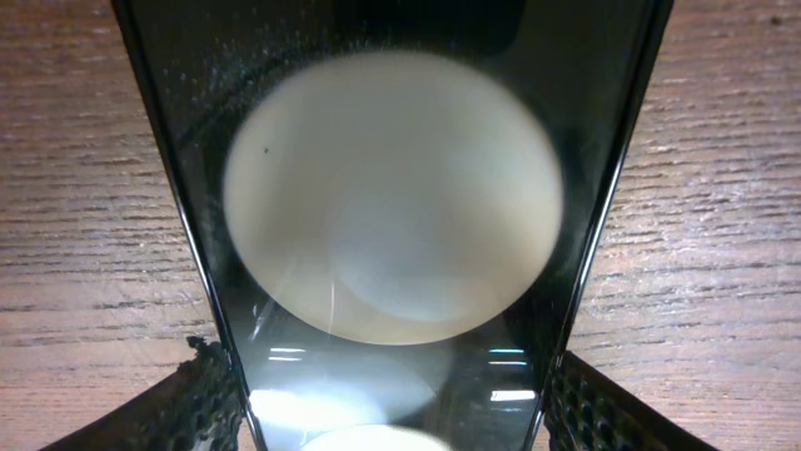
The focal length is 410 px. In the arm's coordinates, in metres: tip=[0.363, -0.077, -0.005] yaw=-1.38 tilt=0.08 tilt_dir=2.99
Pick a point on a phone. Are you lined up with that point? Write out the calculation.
Phone: at (446, 388)
Spot straight below the gripper: (397, 370)
Offset right in the picture ≈ 0.011 m
Offset up in the picture ≈ 0.000 m
Picture right, in the arm's axes = (cos(yaw), sin(yaw)) = (cos(-1.38), sin(-1.38)) = (0.190, -0.982)
Picture up, in the arm's axes = (-sin(yaw), cos(yaw)) = (0.982, 0.190)
Move = offset right · picture right + offset up · picture up = 0.011 · (0.190, -0.982) + 0.000 · (0.982, 0.190) = (0.002, -0.011) m
Target = tip + move = (0.363, -0.077) + (0.002, -0.011) = (0.365, -0.088) m
Length of the move = √(0.002² + (-0.011)²) = 0.011 m
Lined up (within 0.02 m)? 0.011 < 0.02, so yes
